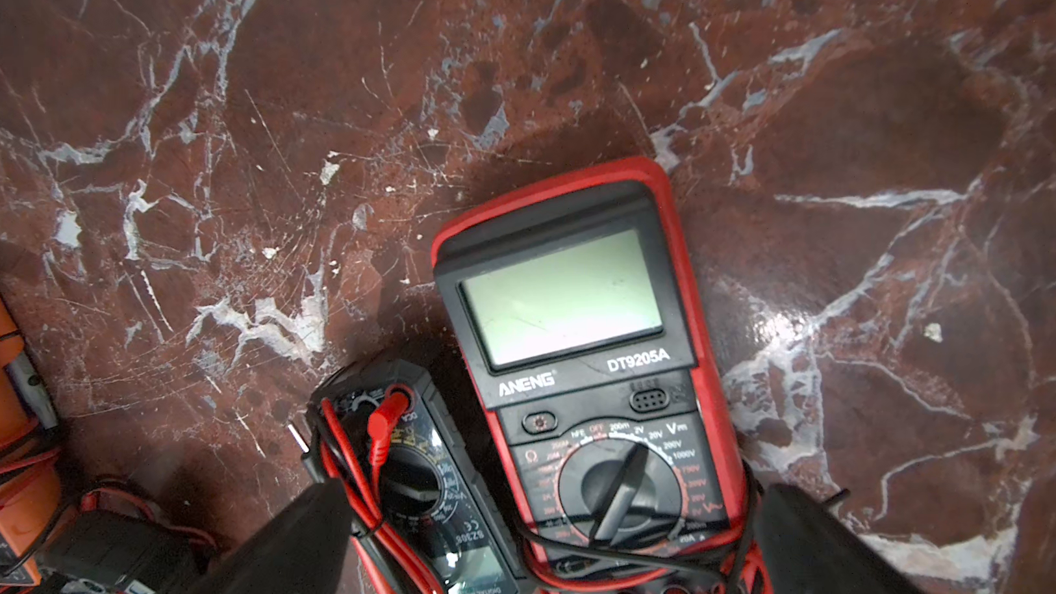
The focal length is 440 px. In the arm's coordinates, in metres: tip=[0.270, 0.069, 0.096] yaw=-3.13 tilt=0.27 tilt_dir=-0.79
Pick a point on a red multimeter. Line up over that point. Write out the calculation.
Red multimeter: pixel (589, 399)
Spot straight below the gripper: (585, 360)
Error right in the picture ≈ 0.002 m
Error up in the picture ≈ -0.015 m
Picture right, in the arm's axes = (cos(yaw), sin(yaw)) = (cos(-3.13), sin(-3.13)) = (-1.000, -0.012)
Picture up, in the arm's axes = (-sin(yaw), cos(yaw)) = (0.012, -1.000)
Move = error right · picture right + error up · picture up = 0.002 · (-1.000, -0.012) + (-0.015) · (0.012, -1.000) = (-0.002, 0.015) m
Target = tip + move = (0.270, 0.069) + (-0.002, 0.015) = (0.268, 0.084) m
Length of the move = √((-0.002)² + 0.015²) = 0.015 m
Lined up before moving (within 0.02 m)? 0.015 < 0.02, so yes
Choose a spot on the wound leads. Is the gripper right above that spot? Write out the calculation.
Wound leads: pixel (615, 571)
Spot straight below the gripper: (585, 360)
Error right in the picture ≈ 0.014 m
Error up in the picture ≈ -0.076 m
Picture right, in the arm's axes = (cos(yaw), sin(yaw)) = (cos(-3.13), sin(-3.13)) = (-1.000, -0.012)
Picture up, in the arm's axes = (-sin(yaw), cos(yaw)) = (0.012, -1.000)
Move = error right · picture right + error up · picture up = 0.014 · (-1.000, -0.012) + (-0.076) · (0.012, -1.000) = (-0.015, 0.076) m
Target = tip + move = (0.270, 0.069) + (-0.015, 0.076) = (0.255, 0.145) m
Length of the move = √((-0.015)² + 0.076²) = 0.077 m
Lined up (within 0.02 m)? 0.077 ≥ 0.02, so no
